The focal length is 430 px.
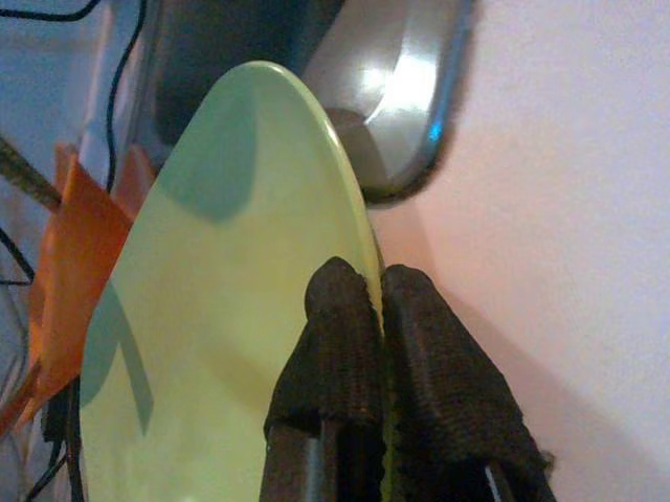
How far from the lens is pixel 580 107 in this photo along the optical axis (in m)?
0.095

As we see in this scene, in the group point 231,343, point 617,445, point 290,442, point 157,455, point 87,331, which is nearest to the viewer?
point 290,442

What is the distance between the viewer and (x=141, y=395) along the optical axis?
214 millimetres

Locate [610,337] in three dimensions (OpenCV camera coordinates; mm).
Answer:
(56, 16, 86)

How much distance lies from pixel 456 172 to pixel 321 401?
0.261 feet

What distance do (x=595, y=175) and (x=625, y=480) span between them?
62 mm

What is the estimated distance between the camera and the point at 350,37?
0.512ft

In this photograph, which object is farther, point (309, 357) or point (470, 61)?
point (470, 61)

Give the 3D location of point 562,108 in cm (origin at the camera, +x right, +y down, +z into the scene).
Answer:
(5.3, -3.5, 9.8)

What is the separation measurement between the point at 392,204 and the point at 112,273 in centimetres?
19.2

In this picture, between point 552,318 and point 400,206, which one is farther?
point 400,206

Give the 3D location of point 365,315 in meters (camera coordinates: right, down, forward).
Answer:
(0.005, 0.010, 0.076)

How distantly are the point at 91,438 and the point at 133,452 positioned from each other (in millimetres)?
44

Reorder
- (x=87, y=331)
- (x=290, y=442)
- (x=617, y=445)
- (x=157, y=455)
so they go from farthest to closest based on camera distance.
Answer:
(x=87, y=331), (x=157, y=455), (x=617, y=445), (x=290, y=442)

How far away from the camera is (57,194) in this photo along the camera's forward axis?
0.751ft

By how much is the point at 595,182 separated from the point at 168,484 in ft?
0.637

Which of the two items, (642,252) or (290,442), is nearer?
(290,442)

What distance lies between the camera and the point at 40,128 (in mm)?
440

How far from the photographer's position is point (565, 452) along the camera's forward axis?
89 mm

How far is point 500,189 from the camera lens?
10.7cm

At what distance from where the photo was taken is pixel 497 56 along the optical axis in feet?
0.366

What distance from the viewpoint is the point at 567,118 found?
3.82 inches

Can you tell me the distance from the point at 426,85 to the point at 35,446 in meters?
0.562
